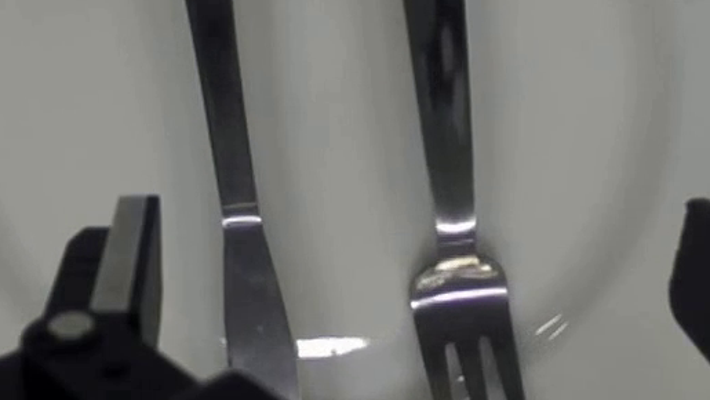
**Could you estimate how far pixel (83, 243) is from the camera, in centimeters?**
About 13.9 cm.

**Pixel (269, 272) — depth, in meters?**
That's 0.238 m.

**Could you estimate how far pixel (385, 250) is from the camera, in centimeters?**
Looks like 24.8 cm.

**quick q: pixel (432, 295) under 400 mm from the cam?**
yes

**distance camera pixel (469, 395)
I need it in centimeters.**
Somewhere near 26.1 cm.

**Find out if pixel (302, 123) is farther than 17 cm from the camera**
yes

